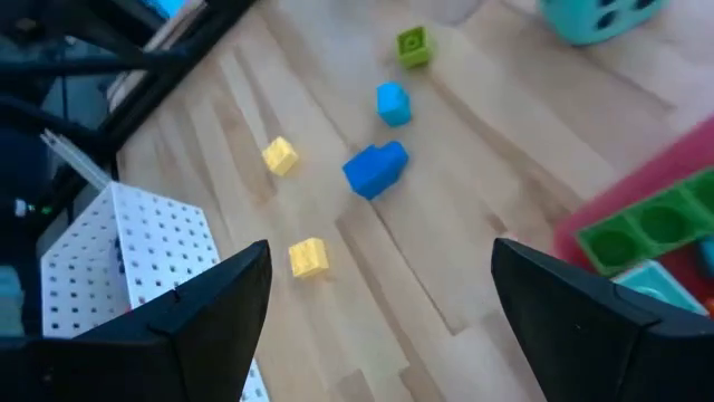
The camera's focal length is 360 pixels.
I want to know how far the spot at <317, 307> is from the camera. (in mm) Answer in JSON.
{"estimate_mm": 362}
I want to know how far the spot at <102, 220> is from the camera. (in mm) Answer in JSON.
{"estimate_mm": 417}
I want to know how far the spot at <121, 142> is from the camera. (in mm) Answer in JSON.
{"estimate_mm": 658}
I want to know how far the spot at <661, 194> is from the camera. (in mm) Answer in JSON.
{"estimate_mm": 220}
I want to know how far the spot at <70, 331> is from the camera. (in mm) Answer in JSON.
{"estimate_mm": 388}
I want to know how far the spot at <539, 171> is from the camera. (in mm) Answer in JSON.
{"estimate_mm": 294}
